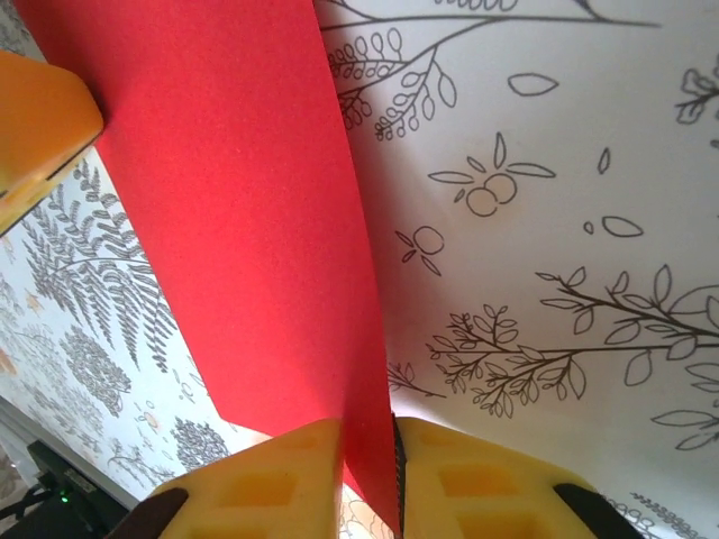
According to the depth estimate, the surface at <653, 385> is 69 millimetres from the camera.
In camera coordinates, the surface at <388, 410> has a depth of 93 millimetres.
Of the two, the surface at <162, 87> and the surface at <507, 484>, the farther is the surface at <162, 87>.
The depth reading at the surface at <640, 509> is 79 millimetres.
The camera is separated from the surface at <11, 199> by 98 millimetres.
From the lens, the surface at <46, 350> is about 263 millimetres away.
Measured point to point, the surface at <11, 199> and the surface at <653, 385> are 133 millimetres apart.
